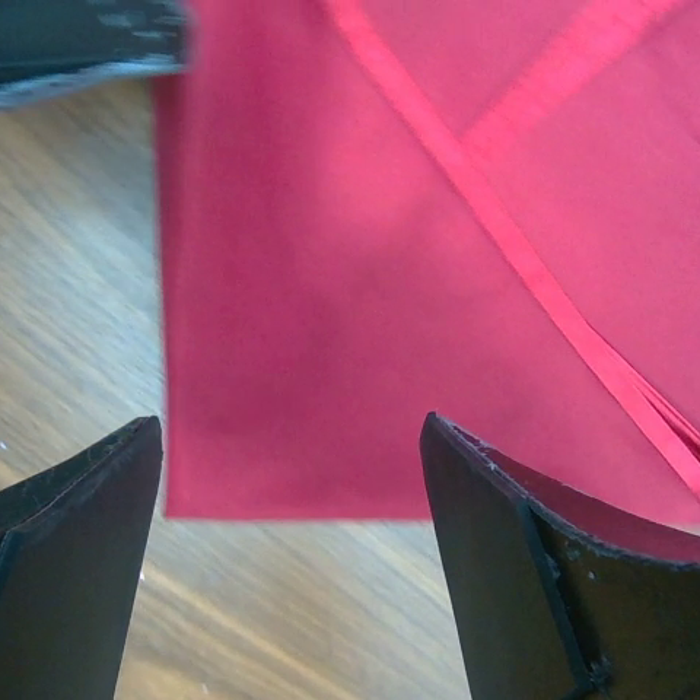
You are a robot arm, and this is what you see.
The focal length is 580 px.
how much further does the gripper need to advance to be level with the bright red cloth napkin seen at (468, 212)
Round it. Reply in plain English.
=> The bright red cloth napkin seen at (468, 212) is 3 inches ahead.
Does the bright red cloth napkin seen at (468, 212) appear on the left or right relative to the tool tip? Reply in plain English.
=> Should be right.
